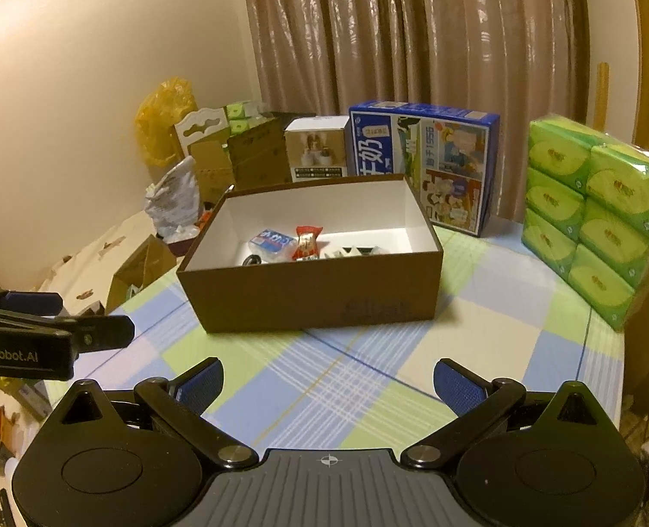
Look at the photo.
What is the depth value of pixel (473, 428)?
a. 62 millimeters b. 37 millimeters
a

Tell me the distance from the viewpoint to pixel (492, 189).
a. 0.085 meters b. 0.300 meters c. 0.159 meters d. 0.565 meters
d

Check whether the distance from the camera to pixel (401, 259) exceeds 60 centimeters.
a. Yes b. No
b

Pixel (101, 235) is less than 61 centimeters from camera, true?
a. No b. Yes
a

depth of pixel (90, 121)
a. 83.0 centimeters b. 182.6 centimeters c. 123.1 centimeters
c

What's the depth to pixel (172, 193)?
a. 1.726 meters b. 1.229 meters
b

